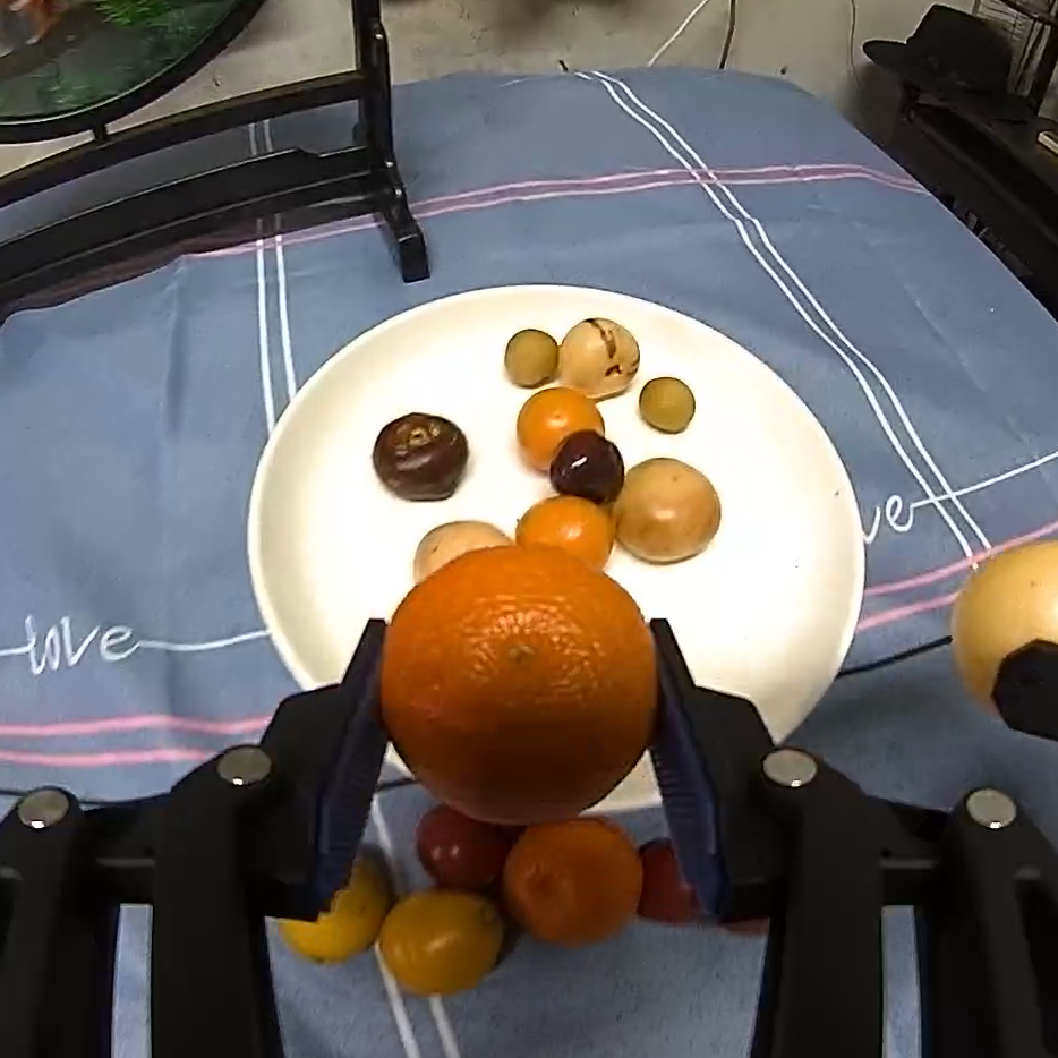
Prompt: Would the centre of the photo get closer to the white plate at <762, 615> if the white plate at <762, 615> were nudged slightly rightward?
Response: no

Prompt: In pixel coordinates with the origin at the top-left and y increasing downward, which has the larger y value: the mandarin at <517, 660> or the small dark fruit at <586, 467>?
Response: the mandarin

